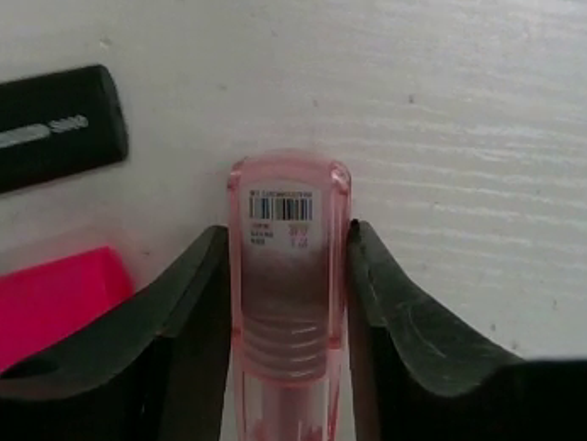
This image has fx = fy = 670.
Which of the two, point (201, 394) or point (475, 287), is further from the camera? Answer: Between point (201, 394) and point (475, 287), the one lying at greater depth is point (475, 287).
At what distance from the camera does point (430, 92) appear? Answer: From where the picture was taken, point (430, 92) is about 15.9cm away.
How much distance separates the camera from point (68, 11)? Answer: Point (68, 11) appears at a camera distance of 16.0cm.
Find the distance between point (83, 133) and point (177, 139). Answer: Straight-line distance, point (83, 133) to point (177, 139): 2.2cm.
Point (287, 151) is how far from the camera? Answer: Point (287, 151) has a depth from the camera of 16.2cm.
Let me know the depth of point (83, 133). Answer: The camera's distance to point (83, 133) comes out to 15.4cm.
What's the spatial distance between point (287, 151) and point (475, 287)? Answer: Point (287, 151) and point (475, 287) are 5.7cm apart.
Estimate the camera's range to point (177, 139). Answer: The camera's distance to point (177, 139) comes out to 16.4cm.
